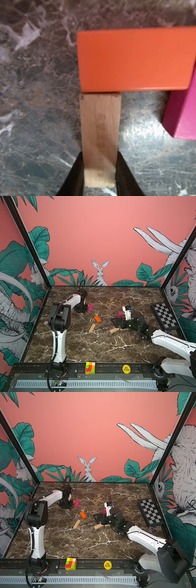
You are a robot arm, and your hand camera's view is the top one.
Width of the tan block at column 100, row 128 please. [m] 0.024 meters
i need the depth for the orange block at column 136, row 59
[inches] 2.2 inches
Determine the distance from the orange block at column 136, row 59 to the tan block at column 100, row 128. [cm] 4.4 centimeters
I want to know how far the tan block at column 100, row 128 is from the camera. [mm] 70 millimeters
